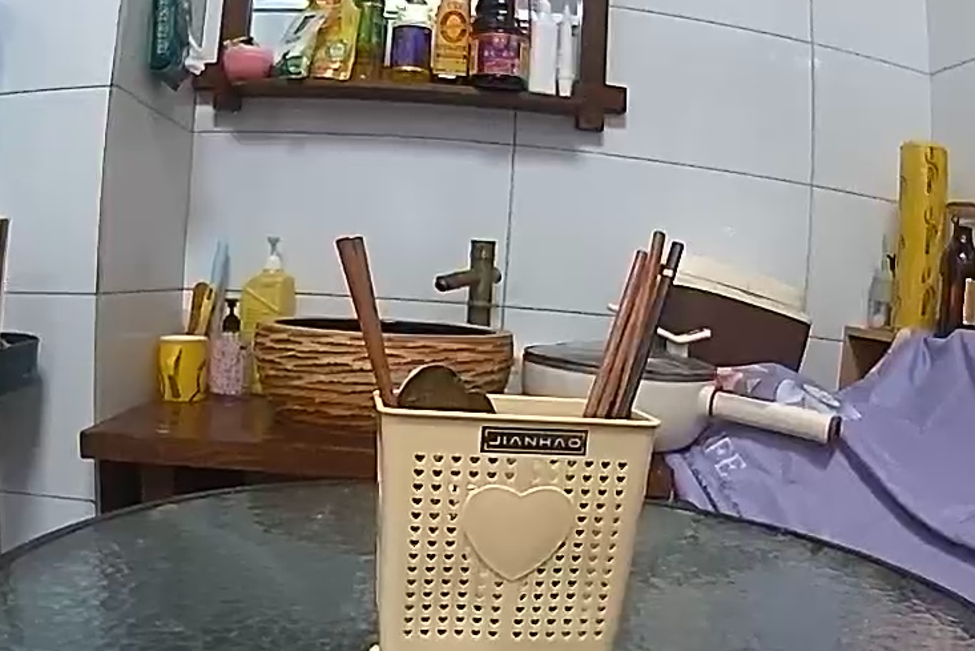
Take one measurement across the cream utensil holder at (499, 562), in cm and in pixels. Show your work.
Real span ≈ 13.2 cm
Edges: (378, 545), (632, 552)
Span in pixels = √((632 − 378)² + (552 − 545)²) = 254 px
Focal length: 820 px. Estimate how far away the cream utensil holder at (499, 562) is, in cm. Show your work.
Distance from the camera = focal length × real span ÷ span in pixels = 820 × 13.2 ÷ 254 = 42.6 cm
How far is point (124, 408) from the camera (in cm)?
121.2
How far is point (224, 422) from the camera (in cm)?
115.4
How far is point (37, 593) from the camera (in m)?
0.51
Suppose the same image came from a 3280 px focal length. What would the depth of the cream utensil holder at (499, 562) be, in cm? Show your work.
Distance from the camera = focal length × real span ÷ span in pixels = 3280 × 13.2 ÷ 254 = 170.5 cm
